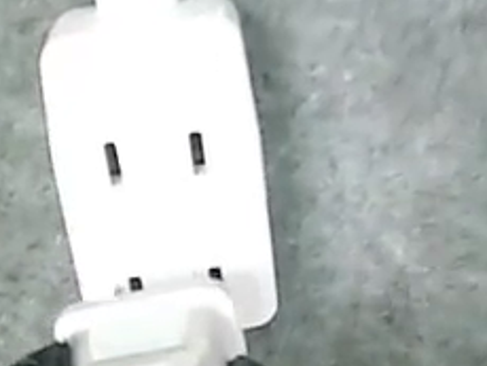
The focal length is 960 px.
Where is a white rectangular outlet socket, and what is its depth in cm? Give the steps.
Location: (147, 85)
Edge pixels: (54, 160), (259, 131)
Apparent size = √((259 - 54)² + (160 - 131)²) = 207 px
Real size ≈ 3.2 cm
Depth = focal length · real size / apparent size = 960 · 3.2 / 207 = 14.8 cm
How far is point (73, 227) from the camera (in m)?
0.155
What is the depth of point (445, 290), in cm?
18.8
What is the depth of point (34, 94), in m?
0.165
